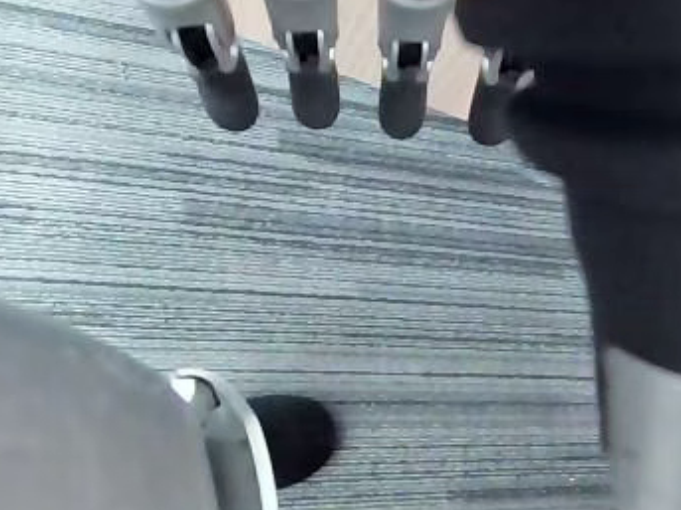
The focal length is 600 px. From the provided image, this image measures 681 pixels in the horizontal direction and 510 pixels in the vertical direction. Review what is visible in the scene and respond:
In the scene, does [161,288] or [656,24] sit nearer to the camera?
[656,24]

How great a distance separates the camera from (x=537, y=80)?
51mm

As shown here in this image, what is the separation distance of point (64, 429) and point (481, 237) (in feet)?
1.58

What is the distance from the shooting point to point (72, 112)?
0.49 meters

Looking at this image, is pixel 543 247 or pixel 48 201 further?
pixel 543 247

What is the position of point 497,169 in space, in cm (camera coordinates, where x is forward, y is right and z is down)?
(56.0, 15.0, -8.2)

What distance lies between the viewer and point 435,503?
459mm

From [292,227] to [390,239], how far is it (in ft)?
0.27

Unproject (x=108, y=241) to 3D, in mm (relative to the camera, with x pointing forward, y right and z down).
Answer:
(468, -171, -11)

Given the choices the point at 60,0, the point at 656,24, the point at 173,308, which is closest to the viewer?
the point at 656,24

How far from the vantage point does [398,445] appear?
0.47 m

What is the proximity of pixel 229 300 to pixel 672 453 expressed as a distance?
0.44m

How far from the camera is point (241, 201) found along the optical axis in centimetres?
49.8

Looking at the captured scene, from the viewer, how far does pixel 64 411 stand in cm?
8.8

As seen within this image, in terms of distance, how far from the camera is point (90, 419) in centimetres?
9.1

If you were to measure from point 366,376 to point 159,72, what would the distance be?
0.30 m

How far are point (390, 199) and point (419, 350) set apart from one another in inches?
5.29

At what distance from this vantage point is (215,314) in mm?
467

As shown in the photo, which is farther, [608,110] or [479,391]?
[479,391]

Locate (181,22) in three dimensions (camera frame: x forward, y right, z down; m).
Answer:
(0.130, -0.033, -0.049)

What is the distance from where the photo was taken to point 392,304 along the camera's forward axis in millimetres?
499

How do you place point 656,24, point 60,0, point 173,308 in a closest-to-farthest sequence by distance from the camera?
point 656,24 → point 173,308 → point 60,0

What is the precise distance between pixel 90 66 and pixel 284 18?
42.4cm
